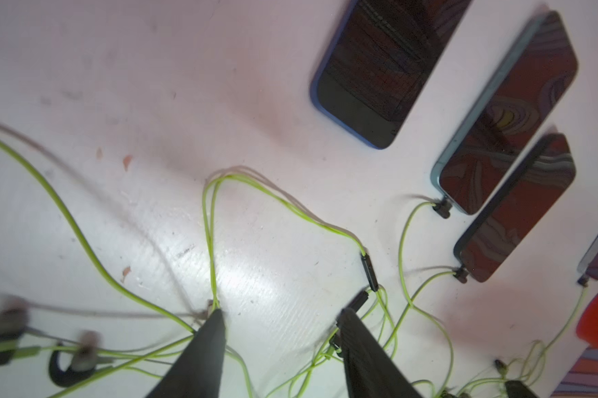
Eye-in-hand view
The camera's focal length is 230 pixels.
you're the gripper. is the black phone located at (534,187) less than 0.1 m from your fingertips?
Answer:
no
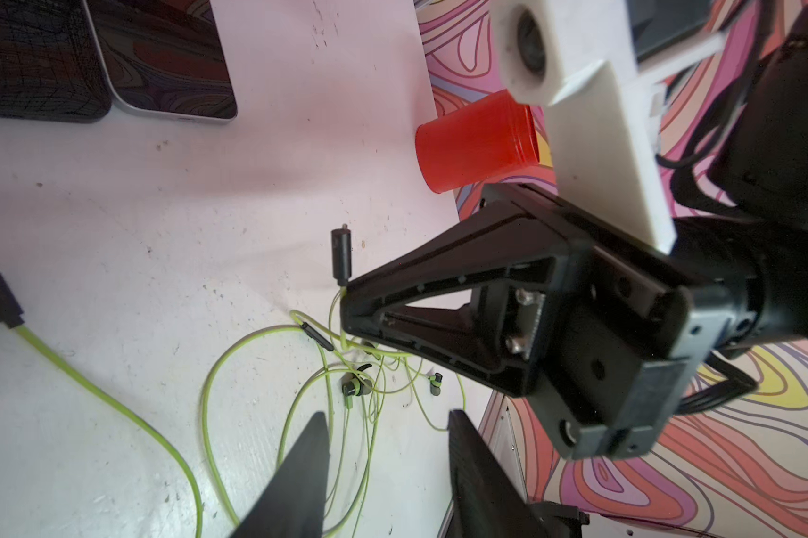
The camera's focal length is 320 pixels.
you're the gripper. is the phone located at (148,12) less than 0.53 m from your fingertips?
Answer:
yes
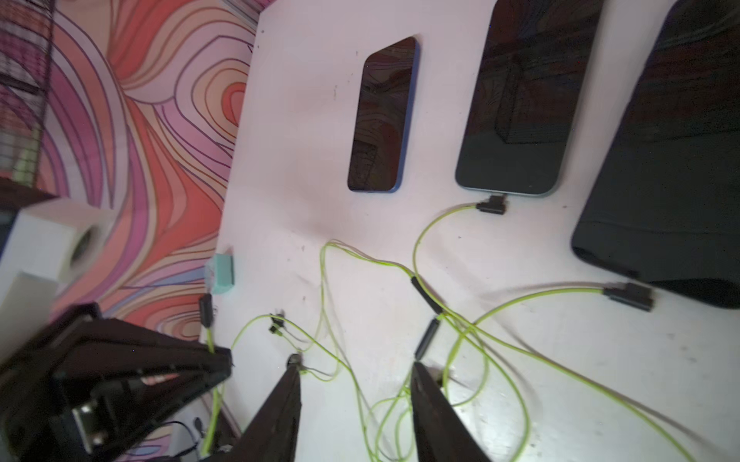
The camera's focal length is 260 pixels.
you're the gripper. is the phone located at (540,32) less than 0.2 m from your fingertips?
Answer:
no
